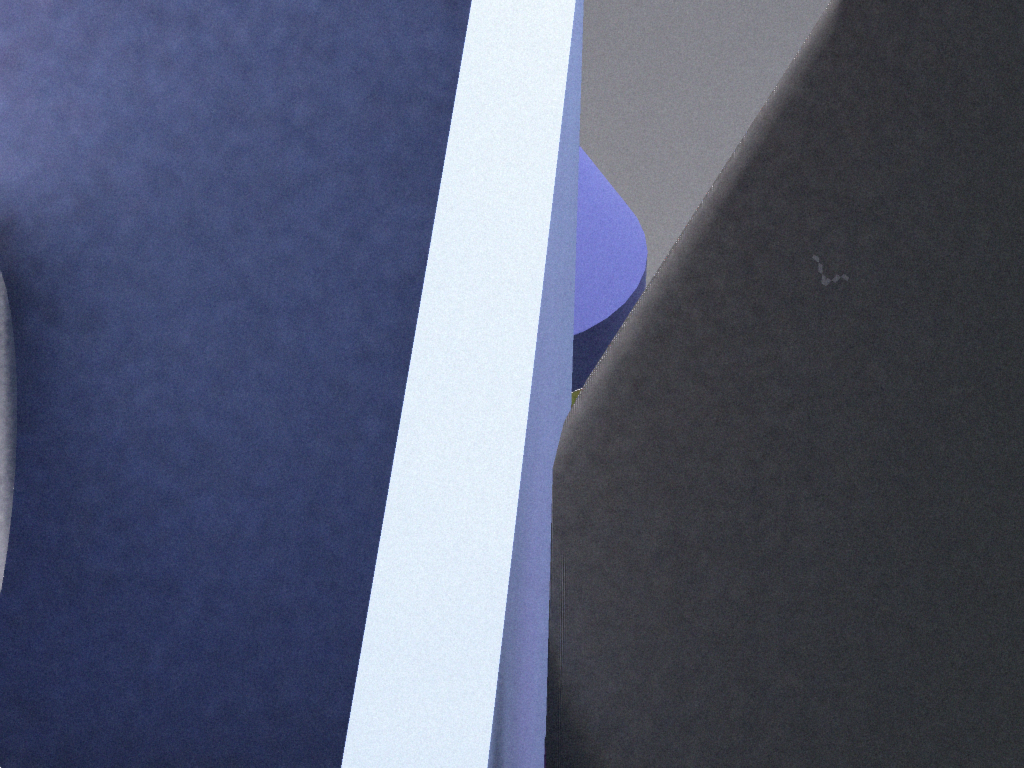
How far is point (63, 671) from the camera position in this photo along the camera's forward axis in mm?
447

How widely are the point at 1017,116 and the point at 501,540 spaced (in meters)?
0.08

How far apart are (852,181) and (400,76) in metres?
0.16

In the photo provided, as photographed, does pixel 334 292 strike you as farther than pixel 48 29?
Yes

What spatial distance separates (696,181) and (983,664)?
1974mm

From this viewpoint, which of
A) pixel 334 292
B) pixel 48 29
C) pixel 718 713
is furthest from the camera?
pixel 334 292

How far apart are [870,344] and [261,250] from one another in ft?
0.61

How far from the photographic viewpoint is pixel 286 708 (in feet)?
1.47

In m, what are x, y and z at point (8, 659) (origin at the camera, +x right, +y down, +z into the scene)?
(-0.081, 0.045, 0.446)

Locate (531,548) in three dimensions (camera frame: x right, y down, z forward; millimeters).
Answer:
(2, 18, 310)

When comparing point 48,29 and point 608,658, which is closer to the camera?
point 608,658

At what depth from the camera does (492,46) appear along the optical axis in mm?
337

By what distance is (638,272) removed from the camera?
1.468 feet

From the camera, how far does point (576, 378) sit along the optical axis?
442mm

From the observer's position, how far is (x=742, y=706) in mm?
226

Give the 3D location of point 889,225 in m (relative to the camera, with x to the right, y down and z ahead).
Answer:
(0.029, -0.012, 0.212)

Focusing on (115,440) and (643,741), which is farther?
(115,440)

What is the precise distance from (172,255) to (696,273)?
0.565ft

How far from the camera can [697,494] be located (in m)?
0.23

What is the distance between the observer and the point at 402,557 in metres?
0.27

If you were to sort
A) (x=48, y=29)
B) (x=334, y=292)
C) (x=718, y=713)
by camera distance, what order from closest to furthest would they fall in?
(x=718, y=713)
(x=48, y=29)
(x=334, y=292)

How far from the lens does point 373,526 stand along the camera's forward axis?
42.1 centimetres

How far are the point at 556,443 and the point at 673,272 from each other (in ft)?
0.43
